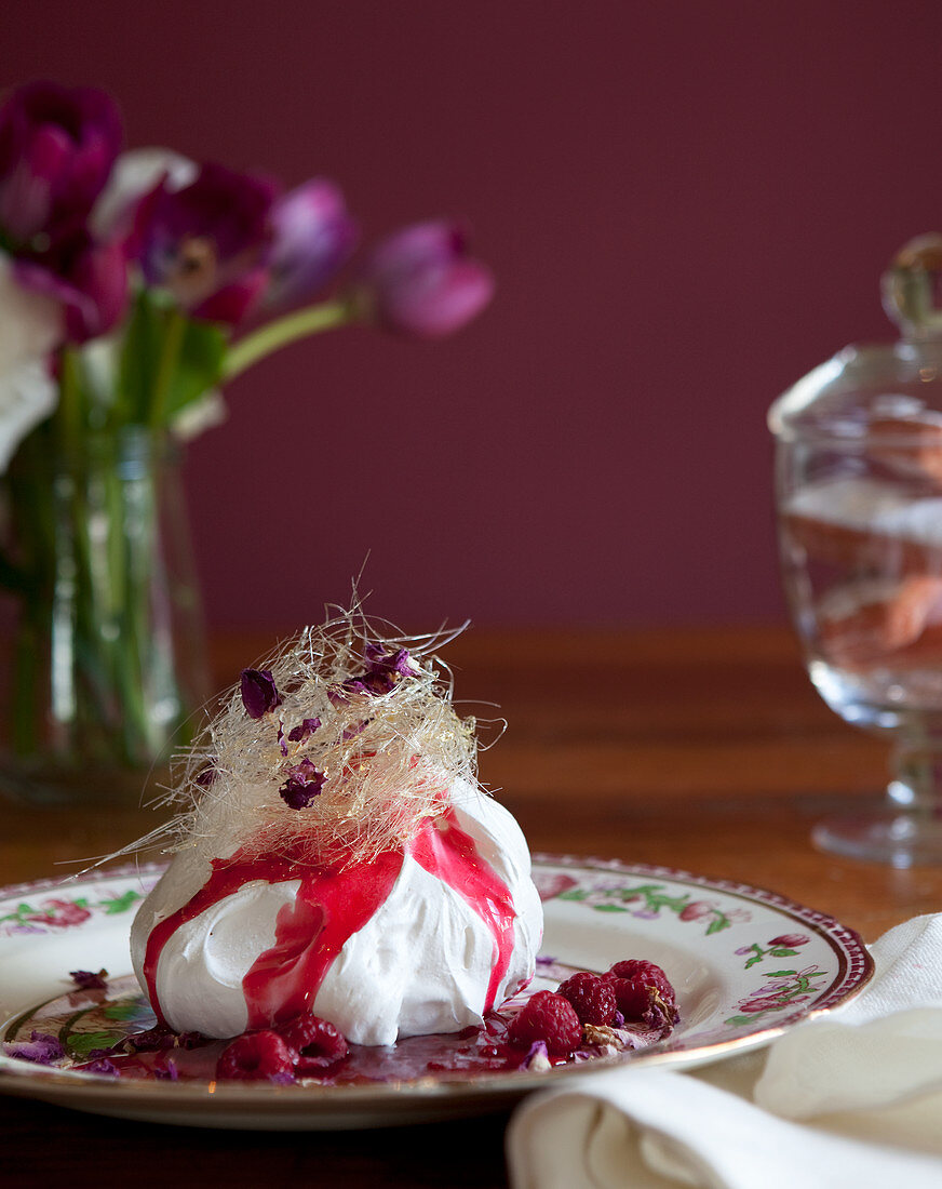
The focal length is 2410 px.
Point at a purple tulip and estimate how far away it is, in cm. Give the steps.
Position in the image: (206, 241)
Edges: (204, 165), (211, 320)
Apparent size = √((211 - 204)² + (320 - 165)²) = 155 px
Actual size ≈ 5.6 cm
Distance = focal length × actual size / apparent size = 2410 × 5.6 / 155 = 87.1 cm
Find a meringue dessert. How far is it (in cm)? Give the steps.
Position in the image: (337, 855)
Edges: (301, 1015), (384, 641)
Apparent size = √((384 - 301)² + (1015 - 641)²) = 383 px
Actual size ≈ 9.4 cm
Distance = focal length × actual size / apparent size = 2410 × 9.4 / 383 = 59.1 cm
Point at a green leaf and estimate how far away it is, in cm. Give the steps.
Position in the image: (151, 360)
Edges: (150, 424), (177, 310)
Apparent size = √((177 - 150)² + (424 - 310)²) = 117 px
Actual size ≈ 4.5 cm
Distance = focal length × actual size / apparent size = 2410 × 4.5 / 117 = 92.7 cm
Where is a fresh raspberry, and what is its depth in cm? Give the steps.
Position in the image: (257, 1058)
Edges: (216, 1061), (295, 1056)
Apparent size = √((295 - 216)² + (1061 - 1056)²) = 79 px
Actual size ≈ 1.7 cm
Distance = focal length × actual size / apparent size = 2410 × 1.7 / 79 = 51.9 cm
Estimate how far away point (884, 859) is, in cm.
81.3
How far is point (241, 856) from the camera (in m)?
0.594
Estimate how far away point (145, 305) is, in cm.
93.7
